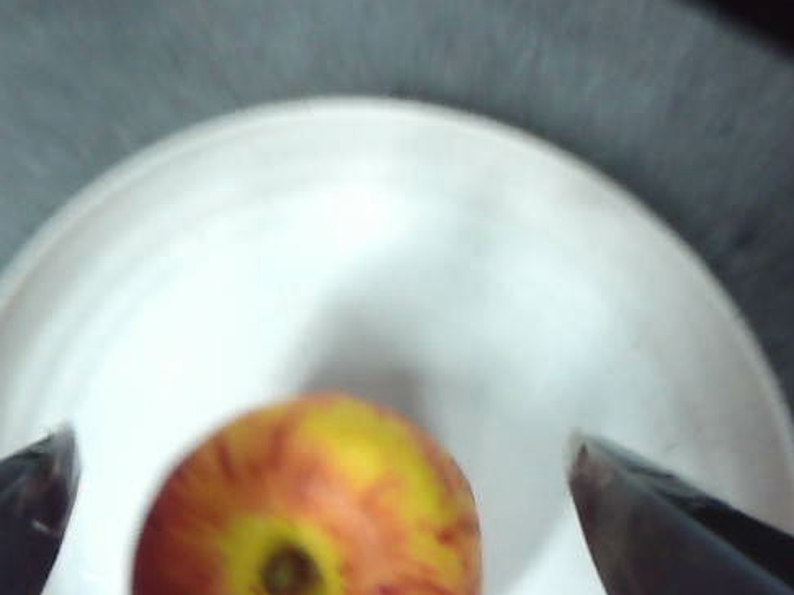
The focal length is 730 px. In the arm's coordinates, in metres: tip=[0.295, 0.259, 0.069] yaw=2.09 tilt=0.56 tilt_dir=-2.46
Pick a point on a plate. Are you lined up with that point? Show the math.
Plate: at (417, 259)
Where the gripper would land: (326, 449)
Gap right in the picture ≈ 0.018 m
Gap up in the picture ≈ 0.048 m
Picture right, in the arm's axes = (cos(yaw), sin(yaw)) = (cos(2.09), sin(2.09)) = (-0.496, 0.868)
Picture up, in the arm's axes = (-sin(yaw), cos(yaw)) = (-0.868, -0.496)
Move = gap right × picture right + gap up × picture up = 0.018 × (-0.496, 0.868) + 0.048 × (-0.868, -0.496) = (-0.051, -0.008) m
New position = tip + move = (0.295, 0.259) + (-0.051, -0.008) = (0.244, 0.251) m
Length of the move = √((-0.051)² + (-0.008)²) = 0.052 m
Lined up (within 0.02 m)? 0.052 ≥ 0.02, so no
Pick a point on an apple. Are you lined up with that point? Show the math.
Apple: at (319, 520)
Where the gripper would land: (326, 449)
Gap right in the picture ≈ 0.000 m
Gap up in the picture ≈ -0.013 m
Picture right, in the arm's axes = (cos(yaw), sin(yaw)) = (cos(2.09), sin(2.09)) = (-0.496, 0.868)
Picture up, in the arm's axes = (-sin(yaw), cos(yaw)) = (-0.868, -0.496)
Move = gap right × picture right + gap up × picture up = 0.000 × (-0.496, 0.868) + (-0.013) × (-0.868, -0.496) = (0.011, 0.006) m
New position = tip + move = (0.295, 0.259) + (0.011, 0.006) = (0.306, 0.265) m
Length of the move = √(0.011² + 0.006²) = 0.013 m
Lined up (within 0.02 m)? 0.013 < 0.02, so yes
